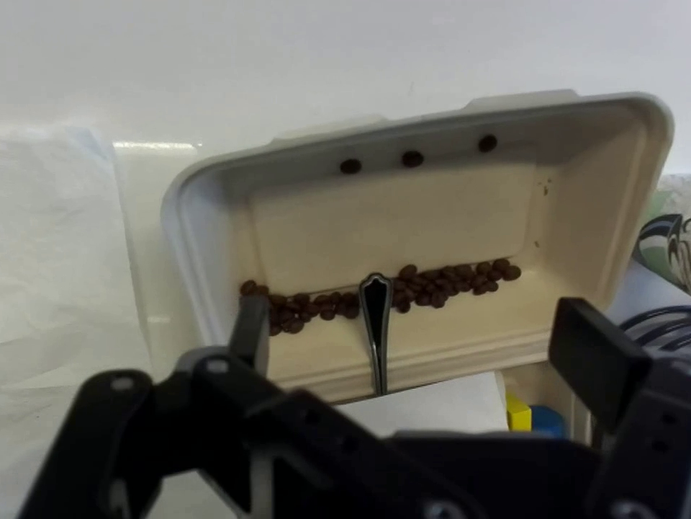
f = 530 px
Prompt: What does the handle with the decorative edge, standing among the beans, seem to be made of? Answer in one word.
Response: Metal

Prompt: Which has more distance from the camera: point (461, 156) or point (521, 380)? Tell me briefly.
Response: Point (521, 380) is further away.

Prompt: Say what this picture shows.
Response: A robot gripper is positioned over an open, pale takeout-style container with dark brown beans and a utensil handle in it.

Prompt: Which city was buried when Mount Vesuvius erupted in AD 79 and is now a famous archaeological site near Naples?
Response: The city was Pompeii.

Prompt: Which has the larger distance to the camera, the food container at (399, 223) or point (553, 472)? Tell me briefly.
Response: The food container at (399, 223) sits farther back.

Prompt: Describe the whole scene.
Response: An open off-white container sits on a shiny white surface, with a row of dark brown beans across it, three more beans set apart, and a shiny utensil handle in the middle. Black gripper parts fill the bottom of the view, near a white piece of paper or card and small yellow and blue objects. A thin, wrinkled white sheet lies on the left, and dark cables and a patterned item are at the right edge.

